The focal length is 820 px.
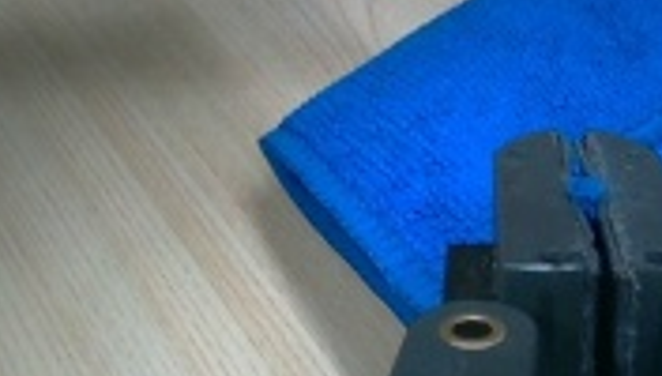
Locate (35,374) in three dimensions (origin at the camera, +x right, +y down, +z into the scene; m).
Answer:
(-0.057, 0.037, 0.180)

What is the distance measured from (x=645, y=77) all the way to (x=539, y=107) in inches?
1.07

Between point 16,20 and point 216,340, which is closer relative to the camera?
point 216,340

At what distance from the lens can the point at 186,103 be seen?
211mm

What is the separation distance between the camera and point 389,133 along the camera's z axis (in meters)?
0.182

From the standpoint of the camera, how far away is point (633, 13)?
0.191 metres

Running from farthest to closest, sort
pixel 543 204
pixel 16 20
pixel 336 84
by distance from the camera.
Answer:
pixel 16 20 → pixel 336 84 → pixel 543 204

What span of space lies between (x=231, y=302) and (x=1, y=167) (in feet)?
0.238

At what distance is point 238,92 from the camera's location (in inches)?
8.23

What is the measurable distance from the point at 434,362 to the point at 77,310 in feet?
0.437

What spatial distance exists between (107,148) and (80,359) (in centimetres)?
5.3

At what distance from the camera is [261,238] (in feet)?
0.605

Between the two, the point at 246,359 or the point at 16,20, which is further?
the point at 16,20

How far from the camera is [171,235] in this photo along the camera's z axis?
19.1cm

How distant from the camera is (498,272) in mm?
78

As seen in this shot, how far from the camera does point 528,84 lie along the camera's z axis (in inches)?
7.23

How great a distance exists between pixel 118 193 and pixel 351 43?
0.216 feet

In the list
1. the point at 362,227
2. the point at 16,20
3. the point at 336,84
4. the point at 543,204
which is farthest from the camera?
the point at 16,20

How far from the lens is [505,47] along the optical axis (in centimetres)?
19.2

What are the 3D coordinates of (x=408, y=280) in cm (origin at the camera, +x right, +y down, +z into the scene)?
(1.6, 1.8, 16.1)

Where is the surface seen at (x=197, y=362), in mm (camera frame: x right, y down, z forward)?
(-25, 35, 173)

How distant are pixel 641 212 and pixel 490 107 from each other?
10.1 centimetres

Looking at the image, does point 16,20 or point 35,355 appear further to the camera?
point 16,20
